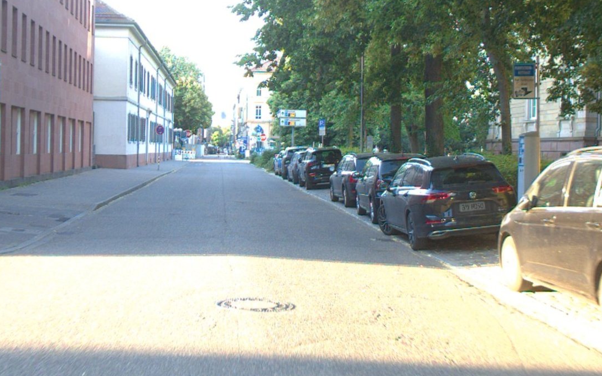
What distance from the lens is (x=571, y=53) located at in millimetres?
19905

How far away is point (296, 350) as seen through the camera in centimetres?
677

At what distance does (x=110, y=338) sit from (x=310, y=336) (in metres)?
1.63

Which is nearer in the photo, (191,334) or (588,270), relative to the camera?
(191,334)

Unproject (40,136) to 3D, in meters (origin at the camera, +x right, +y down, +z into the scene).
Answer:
(-9.80, -1.82, 32.96)

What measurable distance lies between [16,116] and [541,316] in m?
23.5

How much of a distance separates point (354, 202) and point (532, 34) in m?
6.50

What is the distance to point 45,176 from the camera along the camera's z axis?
111 feet

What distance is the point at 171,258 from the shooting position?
40.2ft

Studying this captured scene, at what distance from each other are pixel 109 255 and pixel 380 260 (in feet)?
12.7

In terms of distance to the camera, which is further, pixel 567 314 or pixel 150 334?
pixel 567 314

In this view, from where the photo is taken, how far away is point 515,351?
728 centimetres

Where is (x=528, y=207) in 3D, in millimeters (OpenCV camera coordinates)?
(2557, 205, 10309)

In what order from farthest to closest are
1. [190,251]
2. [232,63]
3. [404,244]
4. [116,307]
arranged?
[232,63], [404,244], [190,251], [116,307]

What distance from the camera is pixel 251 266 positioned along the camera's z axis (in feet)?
37.4

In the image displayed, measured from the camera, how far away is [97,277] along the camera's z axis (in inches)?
404

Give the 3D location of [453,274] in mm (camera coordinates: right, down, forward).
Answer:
(2024, 1093, 12094)

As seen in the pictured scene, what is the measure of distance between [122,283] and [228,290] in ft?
4.06

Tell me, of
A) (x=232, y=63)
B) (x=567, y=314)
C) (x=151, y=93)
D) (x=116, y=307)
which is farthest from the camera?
(x=151, y=93)

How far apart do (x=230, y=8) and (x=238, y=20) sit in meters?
0.52

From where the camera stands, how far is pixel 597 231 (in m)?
8.45

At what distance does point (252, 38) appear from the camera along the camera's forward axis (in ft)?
116
